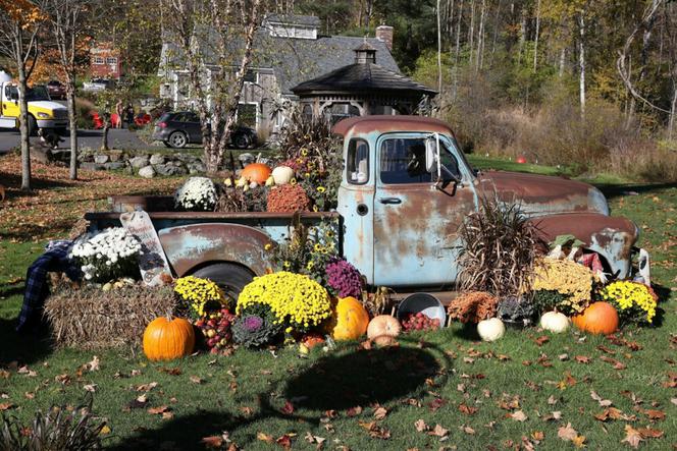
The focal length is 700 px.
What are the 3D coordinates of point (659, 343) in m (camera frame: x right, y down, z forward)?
(2.93, 1.08, 6.42)

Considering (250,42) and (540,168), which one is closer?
(250,42)

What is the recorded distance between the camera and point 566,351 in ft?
20.1

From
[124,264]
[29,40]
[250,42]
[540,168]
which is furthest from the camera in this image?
[540,168]

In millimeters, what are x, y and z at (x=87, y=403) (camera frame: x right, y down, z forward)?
(-1713, 1216, 4789)

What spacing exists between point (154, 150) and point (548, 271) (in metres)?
22.5

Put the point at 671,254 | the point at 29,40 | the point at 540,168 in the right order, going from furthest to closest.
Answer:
the point at 540,168
the point at 29,40
the point at 671,254

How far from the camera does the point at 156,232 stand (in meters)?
6.39

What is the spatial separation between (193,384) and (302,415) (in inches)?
39.2

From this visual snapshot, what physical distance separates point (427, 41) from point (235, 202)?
54318mm

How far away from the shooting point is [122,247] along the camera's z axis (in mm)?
6145

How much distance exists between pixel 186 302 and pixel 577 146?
20.9 m

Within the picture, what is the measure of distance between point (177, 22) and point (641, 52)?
2902cm

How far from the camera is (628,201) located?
16188mm

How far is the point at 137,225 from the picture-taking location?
635 centimetres

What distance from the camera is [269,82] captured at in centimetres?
4216

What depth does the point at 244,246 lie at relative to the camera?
651 centimetres

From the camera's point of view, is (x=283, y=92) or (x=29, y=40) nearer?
(x=29, y=40)

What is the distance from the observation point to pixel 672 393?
533cm

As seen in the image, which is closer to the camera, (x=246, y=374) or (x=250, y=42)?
(x=246, y=374)

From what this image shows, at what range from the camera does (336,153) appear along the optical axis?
7203 millimetres

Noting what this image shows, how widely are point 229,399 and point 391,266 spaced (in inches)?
90.6

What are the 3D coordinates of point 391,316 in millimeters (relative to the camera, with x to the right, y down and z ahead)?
(488, 843, 6523)
